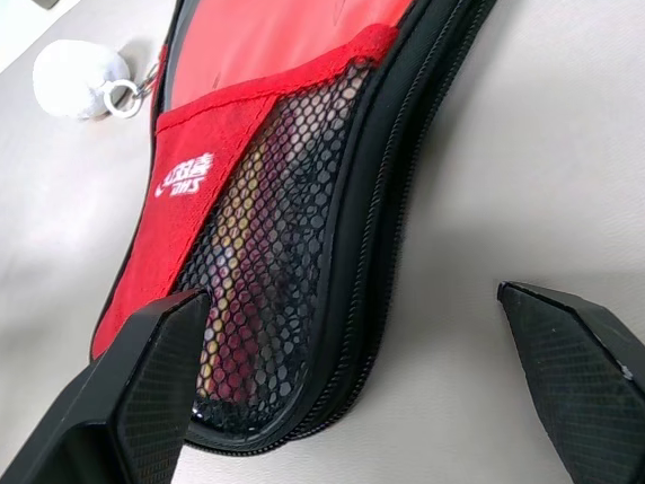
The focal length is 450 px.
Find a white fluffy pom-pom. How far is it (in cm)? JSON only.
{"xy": [72, 73], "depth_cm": 28.3}
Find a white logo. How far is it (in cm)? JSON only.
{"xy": [185, 176], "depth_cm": 16.8}
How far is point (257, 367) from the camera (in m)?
0.113
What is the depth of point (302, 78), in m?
0.136
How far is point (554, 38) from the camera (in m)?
0.119
